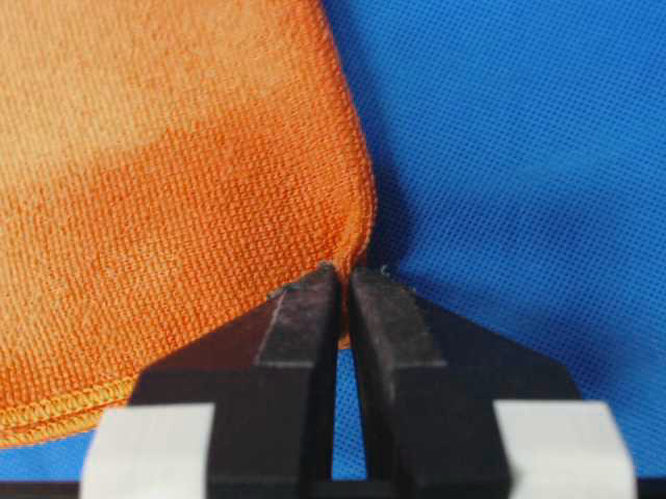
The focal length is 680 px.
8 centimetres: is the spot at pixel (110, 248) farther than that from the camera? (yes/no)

Yes

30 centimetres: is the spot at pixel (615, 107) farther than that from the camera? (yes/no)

No

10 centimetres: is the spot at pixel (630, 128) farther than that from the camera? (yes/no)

Yes

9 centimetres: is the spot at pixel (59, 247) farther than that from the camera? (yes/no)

Yes

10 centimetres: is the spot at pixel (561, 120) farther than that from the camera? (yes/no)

Yes

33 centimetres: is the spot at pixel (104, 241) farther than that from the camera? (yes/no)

No

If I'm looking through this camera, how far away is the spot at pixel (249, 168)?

17.9 centimetres

